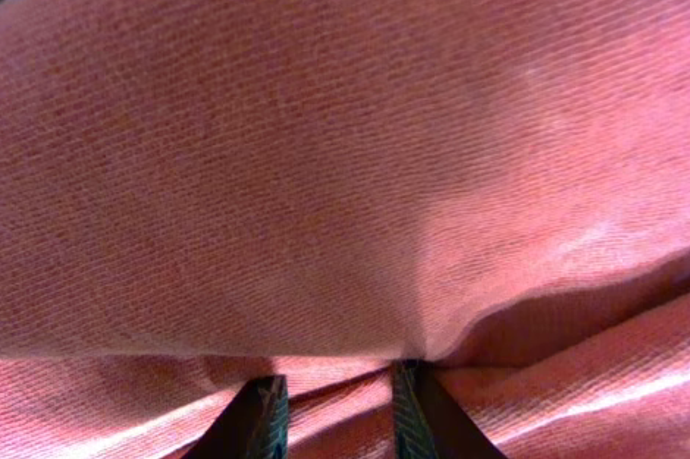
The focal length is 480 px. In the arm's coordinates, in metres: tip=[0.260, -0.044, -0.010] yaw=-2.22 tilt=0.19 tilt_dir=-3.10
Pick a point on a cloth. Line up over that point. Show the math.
Cloth: pixel (306, 169)
Spot straight below the gripper: (335, 393)
Error right in the image ≈ -0.004 m
Error up in the image ≈ 0.050 m
Image right, in the arm's axes = (cos(yaw), sin(yaw)) = (cos(-2.22), sin(-2.22)) = (-0.605, -0.797)
Image up, in the arm's axes = (-sin(yaw), cos(yaw)) = (0.797, -0.605)
Move = error right × image right + error up × image up = -0.004 × (-0.605, -0.797) + 0.050 × (0.797, -0.605) = (0.042, -0.027) m
Target = tip + move = (0.260, -0.044) + (0.042, -0.027) = (0.302, -0.071) m
Length of the move = √(0.042² + (-0.027)²) = 0.050 m
Already lined up (within 0.02 m)? 0.050 ≥ 0.02, so no
